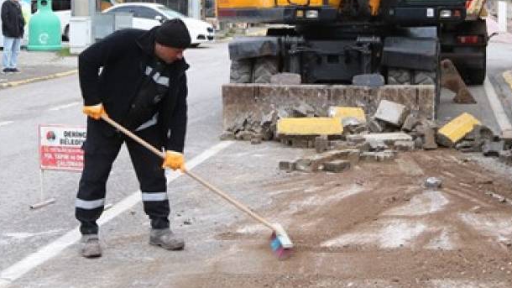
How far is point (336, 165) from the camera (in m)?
8.070
